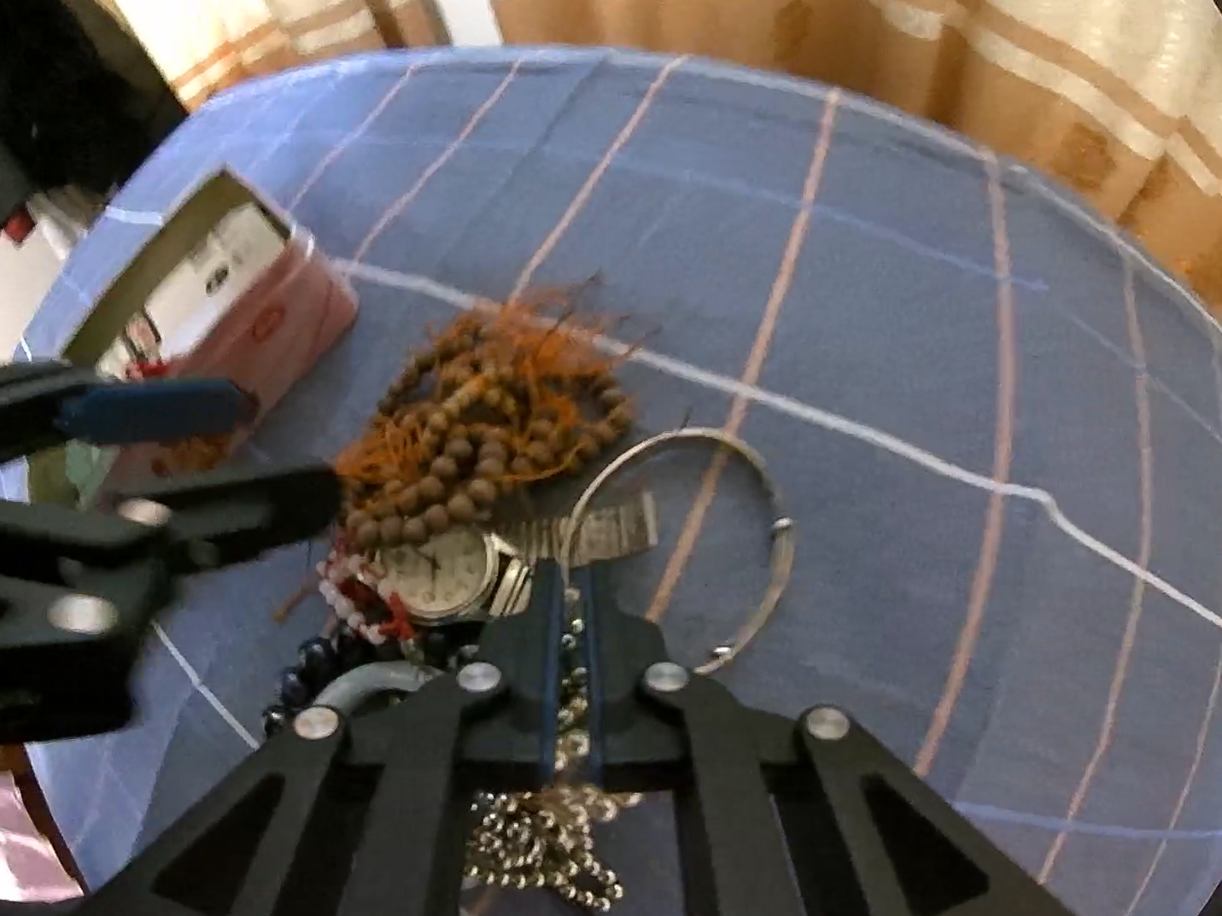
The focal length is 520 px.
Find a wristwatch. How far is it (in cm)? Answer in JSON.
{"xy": [465, 574], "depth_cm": 13.3}
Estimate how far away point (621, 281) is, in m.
0.180
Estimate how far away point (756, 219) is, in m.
0.180
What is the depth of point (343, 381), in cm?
19.0
